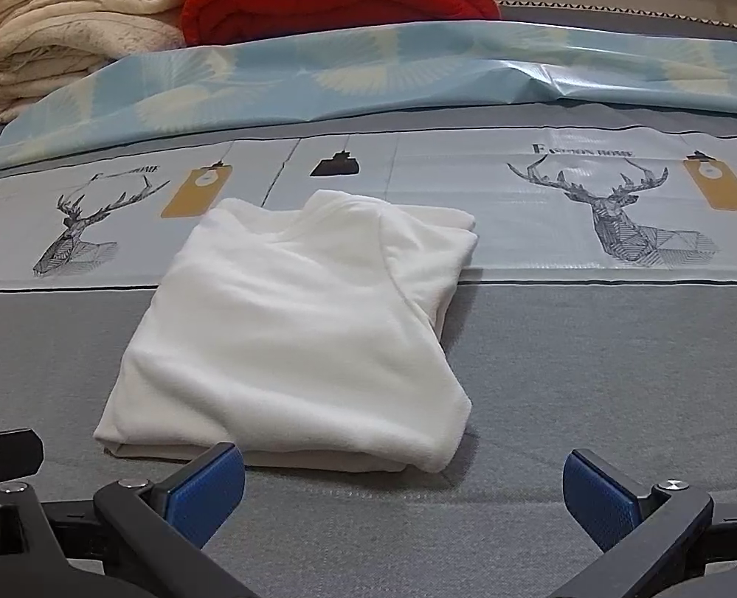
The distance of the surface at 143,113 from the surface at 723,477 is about 36.6 in.
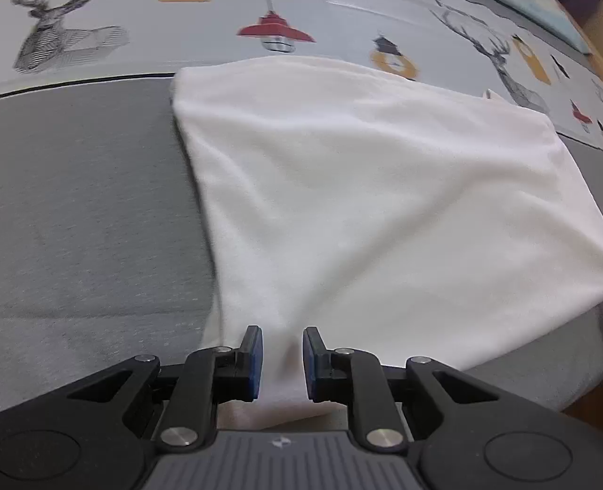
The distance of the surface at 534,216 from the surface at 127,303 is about 13.6 in.
